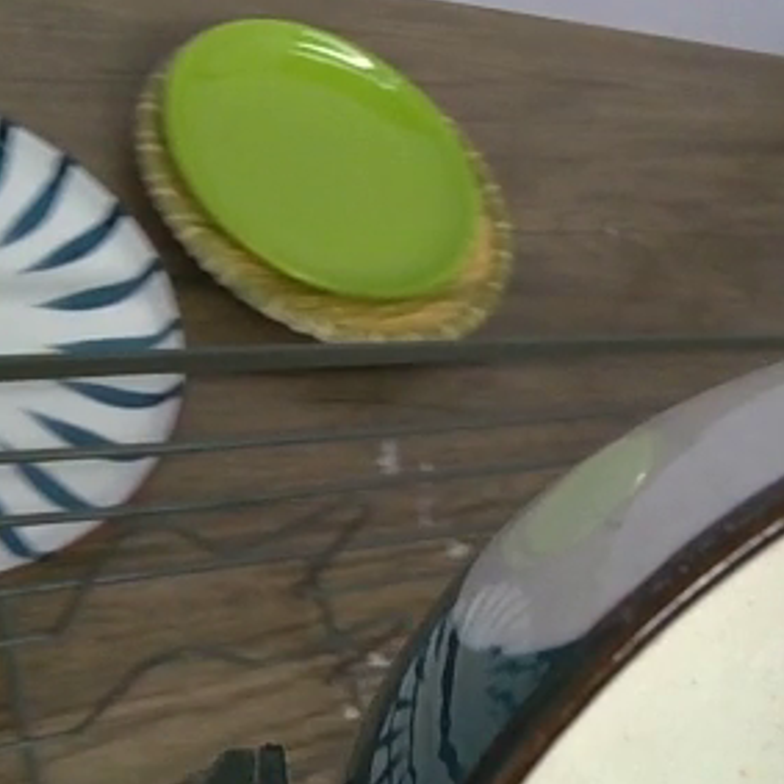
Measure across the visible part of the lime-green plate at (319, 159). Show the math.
Physical size: about 15.1 cm
Edges: (167, 75), (472, 244)
Apparent size = sqrt((472 - 167)^2 + (244 - 75)^2) = 349 px
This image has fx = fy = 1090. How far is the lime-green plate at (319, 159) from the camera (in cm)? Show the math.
Distance from the camera = focal length * physical size / apparent size = 1090 * 15.1 / 349 = 47.2 cm
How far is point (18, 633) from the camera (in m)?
0.34
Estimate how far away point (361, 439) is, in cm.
43.9
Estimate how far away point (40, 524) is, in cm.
35.0
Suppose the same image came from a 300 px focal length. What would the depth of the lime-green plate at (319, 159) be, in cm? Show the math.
Distance from the camera = focal length * physical size / apparent size = 300 * 15.1 / 349 = 13.0 cm
